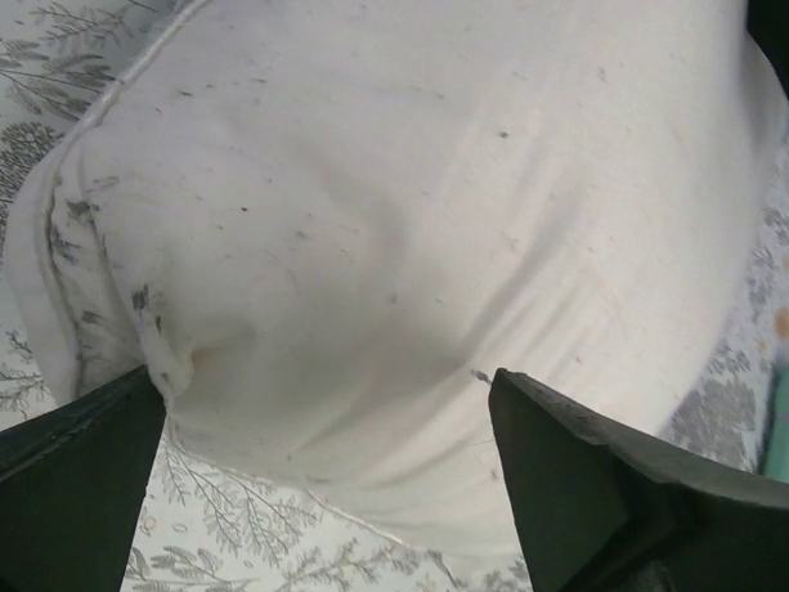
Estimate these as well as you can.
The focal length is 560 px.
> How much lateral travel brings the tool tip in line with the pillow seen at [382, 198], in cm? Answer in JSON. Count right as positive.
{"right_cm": 1.3}
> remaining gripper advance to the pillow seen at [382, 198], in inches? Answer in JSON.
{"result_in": 1.6}
